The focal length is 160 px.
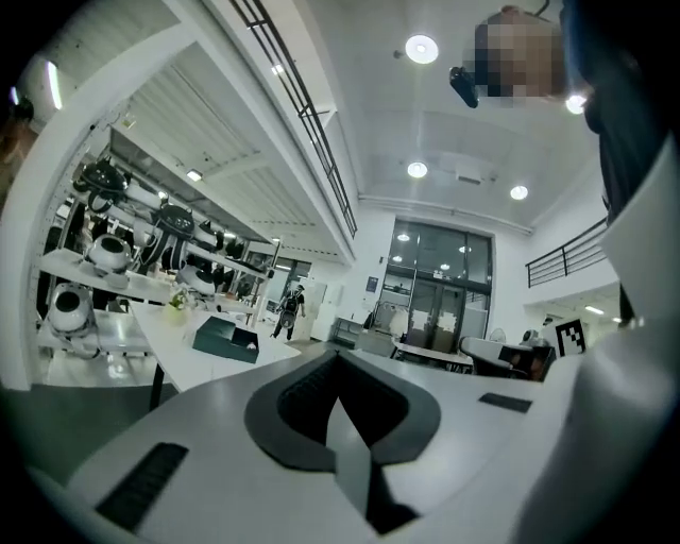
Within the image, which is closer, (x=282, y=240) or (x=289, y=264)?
(x=282, y=240)

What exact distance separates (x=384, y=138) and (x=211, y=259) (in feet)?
13.791

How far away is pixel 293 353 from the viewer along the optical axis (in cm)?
84.0

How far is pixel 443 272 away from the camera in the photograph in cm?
440.9

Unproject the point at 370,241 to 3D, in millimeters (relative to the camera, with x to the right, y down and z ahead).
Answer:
(1082, -981, 5012)

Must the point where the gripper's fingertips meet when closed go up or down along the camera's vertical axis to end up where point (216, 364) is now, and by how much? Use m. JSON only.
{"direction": "down", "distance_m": 0.266}

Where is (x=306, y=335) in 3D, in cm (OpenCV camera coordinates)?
(-83.6, 176.9, 430.0)

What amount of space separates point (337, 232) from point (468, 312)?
14.632 ft

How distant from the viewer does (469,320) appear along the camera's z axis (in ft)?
12.677

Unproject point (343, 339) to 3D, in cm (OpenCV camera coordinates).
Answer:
(20.9, 190.9, 435.6)

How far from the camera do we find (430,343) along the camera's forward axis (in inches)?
158.01

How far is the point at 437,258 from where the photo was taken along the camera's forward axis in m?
4.572

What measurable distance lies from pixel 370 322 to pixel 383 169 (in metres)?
4.309

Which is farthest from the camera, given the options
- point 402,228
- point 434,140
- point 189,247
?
point 402,228

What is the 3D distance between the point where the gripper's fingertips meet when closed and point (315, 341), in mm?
4552

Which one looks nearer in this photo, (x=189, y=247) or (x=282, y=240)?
(x=189, y=247)

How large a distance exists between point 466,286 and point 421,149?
13.264 feet

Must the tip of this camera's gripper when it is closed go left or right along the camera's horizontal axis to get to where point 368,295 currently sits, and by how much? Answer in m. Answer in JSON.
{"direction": "right", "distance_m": 0.914}

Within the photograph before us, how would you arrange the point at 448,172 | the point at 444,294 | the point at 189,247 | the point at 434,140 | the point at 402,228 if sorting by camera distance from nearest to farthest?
the point at 189,247 → the point at 434,140 → the point at 448,172 → the point at 444,294 → the point at 402,228

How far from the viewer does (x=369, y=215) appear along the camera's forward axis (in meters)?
5.269

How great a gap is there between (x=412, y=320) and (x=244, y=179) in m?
5.228

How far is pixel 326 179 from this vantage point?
217.3 cm

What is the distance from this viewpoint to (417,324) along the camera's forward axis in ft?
13.999

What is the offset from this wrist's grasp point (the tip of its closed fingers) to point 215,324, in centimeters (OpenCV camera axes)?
(-55.2, 18.2, 49.4)

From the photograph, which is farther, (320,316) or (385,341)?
(320,316)

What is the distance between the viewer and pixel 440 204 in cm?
433.2

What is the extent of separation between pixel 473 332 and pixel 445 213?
3784 millimetres
